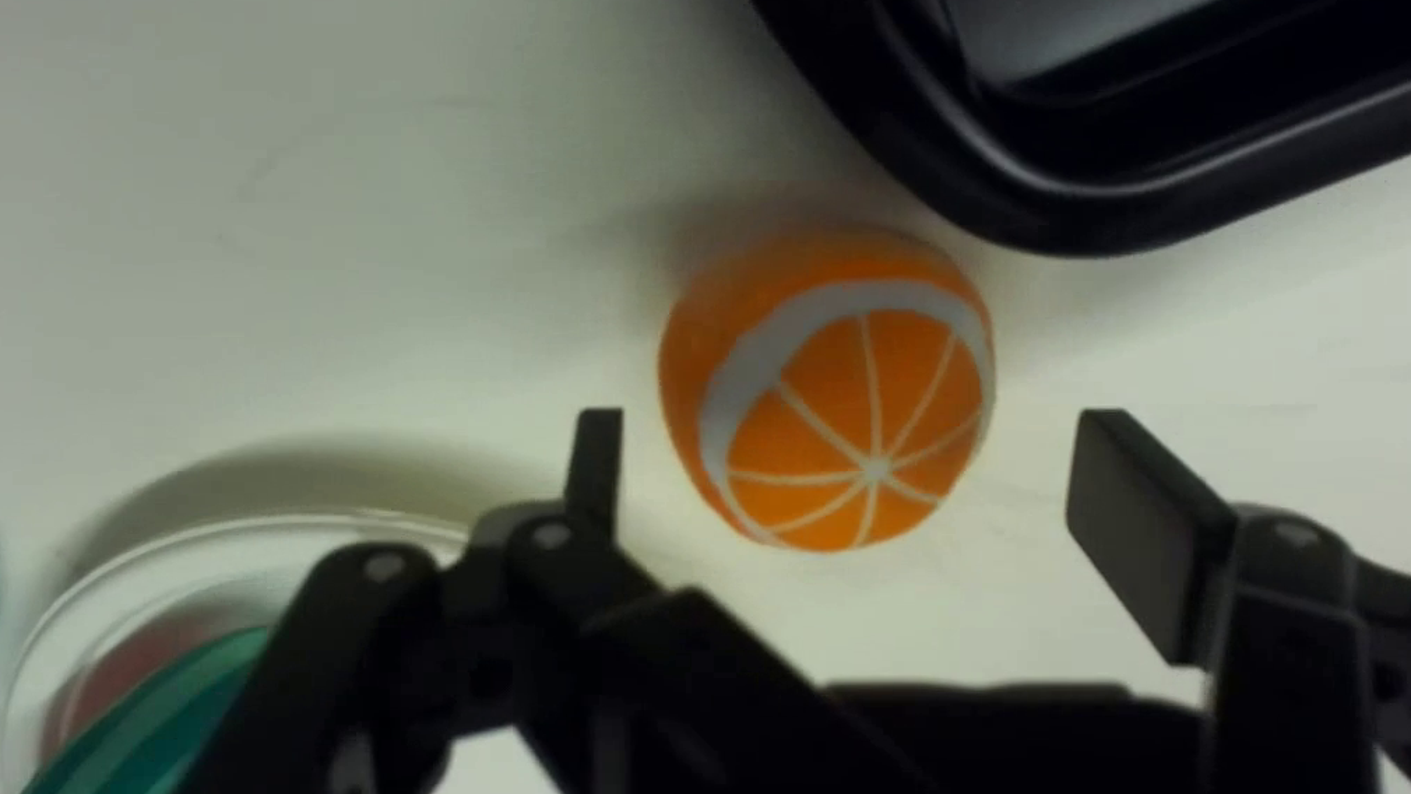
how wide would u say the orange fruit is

approximately 2.2 inches

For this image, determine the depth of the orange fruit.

approximately 6.2 inches

